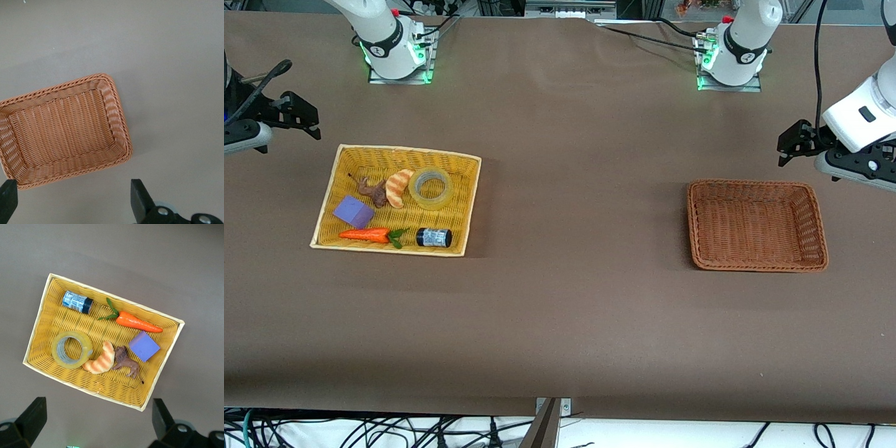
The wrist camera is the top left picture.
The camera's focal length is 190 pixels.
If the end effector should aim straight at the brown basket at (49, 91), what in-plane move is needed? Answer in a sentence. That's 8.2 cm left and 8.2 cm up.
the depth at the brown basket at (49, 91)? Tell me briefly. Looks like 48.6 cm.
